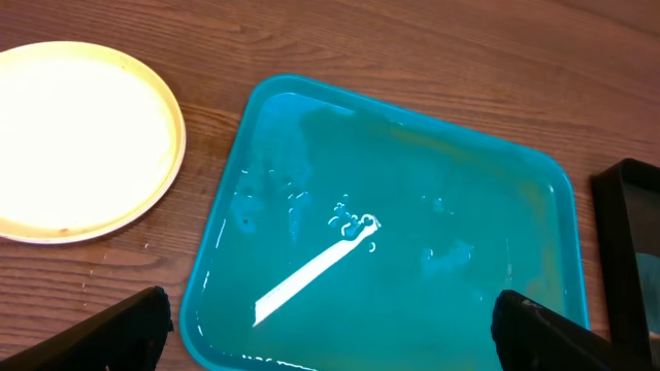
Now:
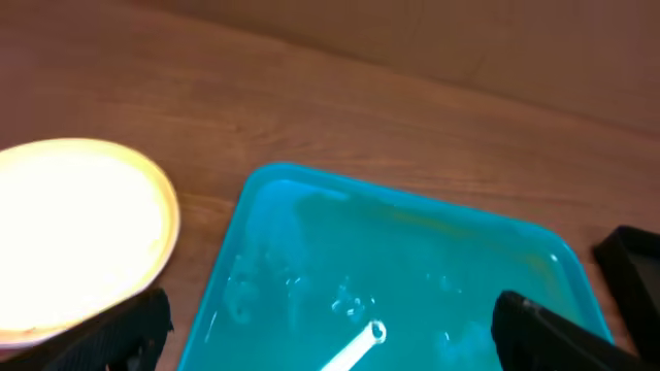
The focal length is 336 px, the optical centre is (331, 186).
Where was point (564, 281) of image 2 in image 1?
[553, 209]
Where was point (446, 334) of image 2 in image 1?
[430, 250]
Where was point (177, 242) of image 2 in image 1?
[185, 156]
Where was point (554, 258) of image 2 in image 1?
[550, 188]
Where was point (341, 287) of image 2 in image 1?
[340, 203]
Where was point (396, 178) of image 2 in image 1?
[406, 94]
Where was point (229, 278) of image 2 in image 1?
[235, 191]
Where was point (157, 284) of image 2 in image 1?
[169, 194]
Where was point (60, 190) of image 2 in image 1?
[65, 97]
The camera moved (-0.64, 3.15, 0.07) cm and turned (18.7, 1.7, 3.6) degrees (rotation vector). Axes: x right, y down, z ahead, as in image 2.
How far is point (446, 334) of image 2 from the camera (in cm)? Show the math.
Same point in image 1: (430, 250)
Lens distortion: small
Corrected for the turn = (430, 250) rotated by (-18.7, -1.7, -3.6) degrees = (439, 367)
Parallax in y = 367 - 334 = 33 px
Pixels from centre = 367 - 186 = 181 px
Depth = (focal length × move down - pixels from centre × move ahead) / parallax = (336 × 3.15 - 181 × 0.07) / 33 = (1058.4 - 12.67) / 33 = 1045.73 / 33 = 31.7 cm
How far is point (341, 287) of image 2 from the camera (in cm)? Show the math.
Same point in image 1: (340, 203)
Lens distortion: small
Corrected for the turn = (340, 203) rotated by (-18.7, -1.7, -3.6) degrees = (335, 319)
Parallax in y = 319 - 287 = 32 px
Pixels from centre = 319 - 186 = 133 px
Depth = (focal length × move down - pixels from centre × move ahead) / parallax = (336 × 3.15 - 133 × 0.07) / 32 = (1058.4 - 9.31) / 32 = 1049.09 / 32 = 32.8 cm
